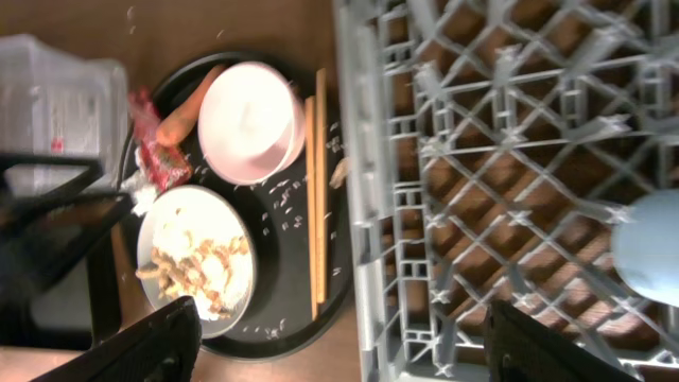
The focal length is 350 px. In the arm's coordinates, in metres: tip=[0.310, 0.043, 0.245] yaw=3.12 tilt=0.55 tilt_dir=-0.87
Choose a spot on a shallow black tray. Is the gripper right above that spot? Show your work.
Shallow black tray: pixel (277, 317)
Where the gripper would land: (436, 221)
Offset right in the image ≈ -0.178 m
Offset up in the image ≈ -0.123 m
Image right, in the arm's axes = (cos(yaw), sin(yaw)) = (cos(3.12), sin(3.12)) = (-1.000, 0.022)
Image up, in the arm's axes = (-sin(yaw), cos(yaw)) = (-0.022, -1.000)
Move = offset right × image right + offset up × image up = -0.178 × (-1.000, 0.022) + (-0.123) × (-0.022, -1.000) = (0.181, 0.119) m
Target = tip + move = (0.310, 0.043) + (0.181, 0.119) = (0.491, 0.162) m
Length of the move = √(0.181² + 0.119²) = 0.217 m
Lined up (within 0.02 m)? 0.217 ≥ 0.02, so no
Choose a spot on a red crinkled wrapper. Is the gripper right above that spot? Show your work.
Red crinkled wrapper: pixel (168, 170)
Where the gripper would land: (436, 221)
Offset right in the image ≈ -0.329 m
Offset up in the image ≈ 0.049 m
Image right, in the arm's axes = (cos(yaw), sin(yaw)) = (cos(3.12), sin(3.12)) = (-1.000, 0.022)
Image up, in the arm's axes = (-sin(yaw), cos(yaw)) = (-0.022, -1.000)
Move = offset right × image right + offset up × image up = -0.329 × (-1.000, 0.022) + 0.049 × (-0.022, -1.000) = (0.328, -0.056) m
Target = tip + move = (0.310, 0.043) + (0.328, -0.056) = (0.638, -0.013) m
Length of the move = √(0.328² + (-0.056)²) = 0.333 m
Lined up (within 0.02 m)? 0.333 ≥ 0.02, so no
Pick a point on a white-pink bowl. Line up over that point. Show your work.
White-pink bowl: pixel (250, 120)
Where the gripper would land: (436, 221)
Offset right in the image ≈ -0.209 m
Offset up in the image ≈ 0.107 m
Image right, in the arm's axes = (cos(yaw), sin(yaw)) = (cos(3.12), sin(3.12)) = (-1.000, 0.022)
Image up, in the arm's axes = (-sin(yaw), cos(yaw)) = (-0.022, -1.000)
Move = offset right × image right + offset up × image up = -0.209 × (-1.000, 0.022) + 0.107 × (-0.022, -1.000) = (0.207, -0.112) m
Target = tip + move = (0.310, 0.043) + (0.207, -0.112) = (0.517, -0.069) m
Length of the move = √(0.207² + (-0.112)²) = 0.235 m
Lined up already (within 0.02 m)? 0.235 ≥ 0.02, so no
